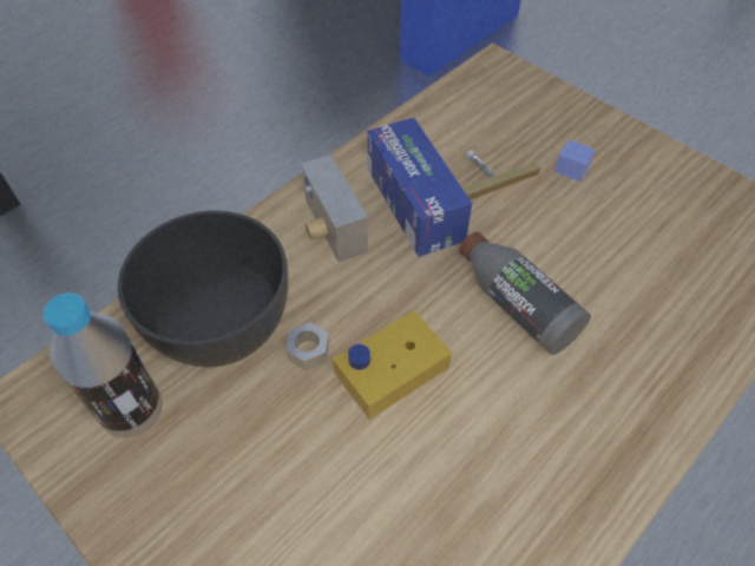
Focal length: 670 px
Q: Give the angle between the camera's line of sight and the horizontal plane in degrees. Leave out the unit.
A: 54
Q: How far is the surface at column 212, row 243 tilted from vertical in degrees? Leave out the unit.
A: 15
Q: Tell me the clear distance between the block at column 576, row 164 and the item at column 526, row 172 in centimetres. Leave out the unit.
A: 2
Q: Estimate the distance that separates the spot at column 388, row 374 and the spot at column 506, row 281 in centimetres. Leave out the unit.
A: 15
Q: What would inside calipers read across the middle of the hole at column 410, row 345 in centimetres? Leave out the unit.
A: 1
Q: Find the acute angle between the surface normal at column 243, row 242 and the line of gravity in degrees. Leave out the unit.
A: 78
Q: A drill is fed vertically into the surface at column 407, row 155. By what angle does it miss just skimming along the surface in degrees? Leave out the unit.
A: 90
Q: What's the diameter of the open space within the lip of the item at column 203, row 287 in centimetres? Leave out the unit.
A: 15
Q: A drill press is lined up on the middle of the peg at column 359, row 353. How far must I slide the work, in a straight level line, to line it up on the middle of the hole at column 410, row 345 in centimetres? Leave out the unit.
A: 5
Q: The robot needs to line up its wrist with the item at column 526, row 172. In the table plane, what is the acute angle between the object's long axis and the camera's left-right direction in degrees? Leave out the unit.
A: 26
